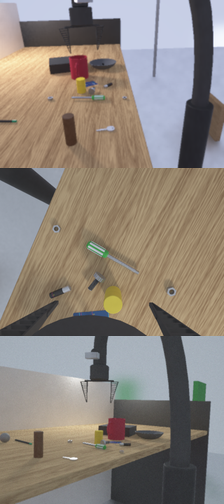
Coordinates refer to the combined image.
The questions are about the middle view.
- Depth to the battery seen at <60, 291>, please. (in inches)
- 14.0 in.
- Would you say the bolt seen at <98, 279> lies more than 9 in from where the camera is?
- yes
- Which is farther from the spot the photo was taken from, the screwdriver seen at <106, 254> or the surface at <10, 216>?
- I think the surface at <10, 216>.
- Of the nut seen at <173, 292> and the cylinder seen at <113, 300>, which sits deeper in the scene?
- It would be the nut.
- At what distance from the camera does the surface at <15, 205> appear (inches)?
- Its depth is about 45.2 in.
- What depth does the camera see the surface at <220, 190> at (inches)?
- It's about 13.5 in away.
